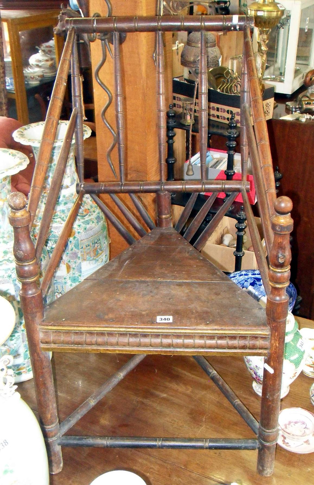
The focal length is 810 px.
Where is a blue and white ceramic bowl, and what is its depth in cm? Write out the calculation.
Location: (258, 284)
Edge pixels: (231, 273), (295, 298)
Size in the image = sqrt((295 - 231)^2 + (298 - 273)^2) = 69 px
Physical size: about 20.6 cm
Depth = focal length * physical size / size in the image = 810 * 20.6 / 69 = 241.8 cm
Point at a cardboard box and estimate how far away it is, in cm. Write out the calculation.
Location: (219, 101)
Edge pixels: (173, 95), (273, 108)
Size in the image = sqrt((273 - 173)^2 + (108 - 95)^2) = 101 px
Physical size: about 33.4 cm
Depth = focal length * physical size / size in the image = 810 * 33.4 / 101 = 267.9 cm
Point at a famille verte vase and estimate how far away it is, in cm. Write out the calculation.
Location: (86, 220)
Edge pixels: (43, 122), (86, 277)
Size in the image = sqrt((86 - 43)^2 + (277 - 122)^2) = 161 px
Physical size: about 45.9 cm
Depth = focal length * physical size / size in the image = 810 * 45.9 / 161 = 230.9 cm
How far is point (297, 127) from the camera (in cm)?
284.5
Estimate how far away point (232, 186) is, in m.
2.249
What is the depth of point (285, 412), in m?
2.148
